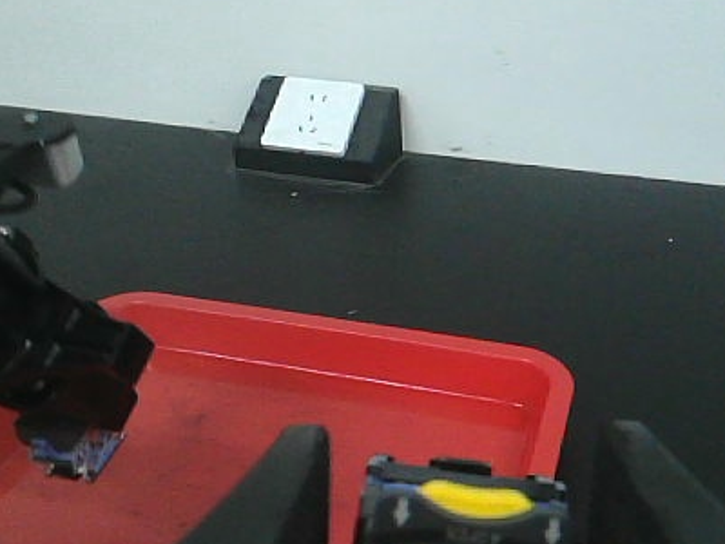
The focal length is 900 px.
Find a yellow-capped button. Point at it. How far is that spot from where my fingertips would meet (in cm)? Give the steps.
Where the fingertips would meet: pixel (461, 490), depth: about 12.0 cm
Yellow-capped button: pixel (481, 503), depth: about 10.8 cm
Ahead = object depth - fingertip depth = 10.8 - 12.0 = -1.2 cm
Right of the fingertips: about 0.2 cm
Down from the fingertips: about -0.1 cm
Straight-line distance = sqrt(ahead^2 + right^2 + down^2) = sqrt((-1.2)^2 + 0.2^2 + (-0.1)^2) = 1.2 cm
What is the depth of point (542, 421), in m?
0.514
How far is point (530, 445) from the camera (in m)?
0.520
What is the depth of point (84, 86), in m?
1.001
